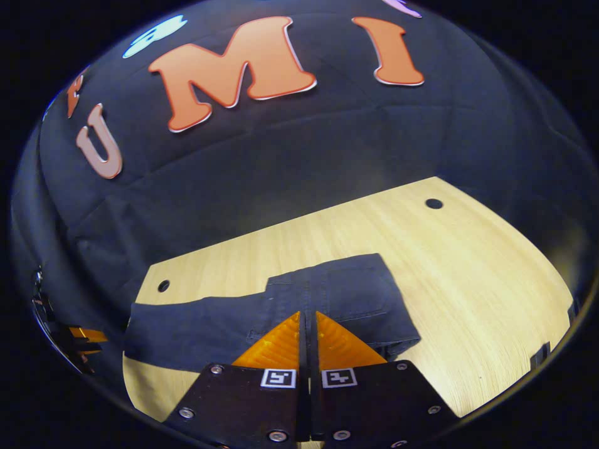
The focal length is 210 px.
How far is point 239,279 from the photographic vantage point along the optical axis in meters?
0.456

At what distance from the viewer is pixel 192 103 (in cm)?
32.8

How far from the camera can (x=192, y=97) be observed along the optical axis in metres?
0.317

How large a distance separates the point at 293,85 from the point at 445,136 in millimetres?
490

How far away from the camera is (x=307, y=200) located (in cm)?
56.1

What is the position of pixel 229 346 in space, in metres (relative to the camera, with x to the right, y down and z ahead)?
(-0.121, 0.237, 0.272)

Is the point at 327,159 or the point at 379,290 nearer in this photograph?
the point at 379,290

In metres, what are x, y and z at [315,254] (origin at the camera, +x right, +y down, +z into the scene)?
(0.036, 0.079, 0.456)

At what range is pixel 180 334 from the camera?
1.040 feet

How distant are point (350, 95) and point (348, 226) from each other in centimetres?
37.2

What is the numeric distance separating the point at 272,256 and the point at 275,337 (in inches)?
15.53

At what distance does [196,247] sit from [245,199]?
28.1 cm

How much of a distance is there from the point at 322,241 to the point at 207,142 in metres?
0.392

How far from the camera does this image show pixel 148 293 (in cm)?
50.7

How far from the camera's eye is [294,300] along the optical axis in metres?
0.325

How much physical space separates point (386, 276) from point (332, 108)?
418 mm

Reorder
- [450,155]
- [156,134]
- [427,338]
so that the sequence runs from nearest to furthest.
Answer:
1. [427,338]
2. [156,134]
3. [450,155]

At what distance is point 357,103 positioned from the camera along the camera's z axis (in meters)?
0.381

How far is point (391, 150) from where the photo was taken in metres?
0.481

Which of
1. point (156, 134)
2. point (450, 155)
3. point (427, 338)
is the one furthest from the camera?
point (450, 155)

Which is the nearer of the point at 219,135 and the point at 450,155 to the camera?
the point at 219,135

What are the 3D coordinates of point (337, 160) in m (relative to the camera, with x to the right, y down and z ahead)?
(0.097, -0.187, 0.486)

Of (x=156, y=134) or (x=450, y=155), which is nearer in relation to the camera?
(x=156, y=134)
